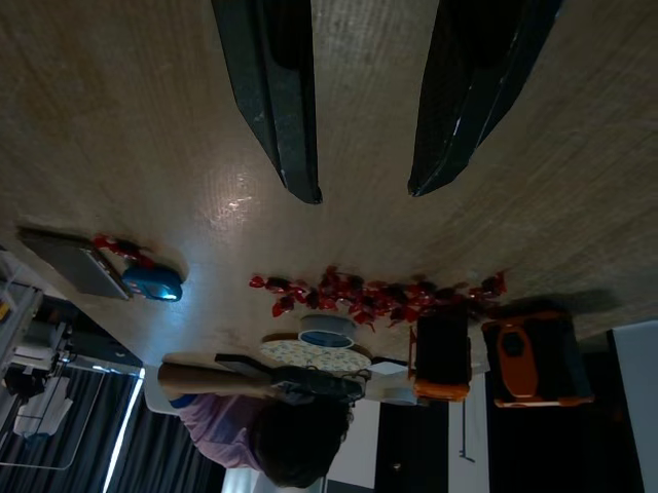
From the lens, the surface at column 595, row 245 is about 311 mm away.
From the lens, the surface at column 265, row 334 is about 660 mm away.
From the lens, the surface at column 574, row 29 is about 167 mm away.
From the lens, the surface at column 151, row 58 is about 204 mm away.
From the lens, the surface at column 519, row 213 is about 284 mm away.
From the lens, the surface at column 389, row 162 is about 253 mm away.
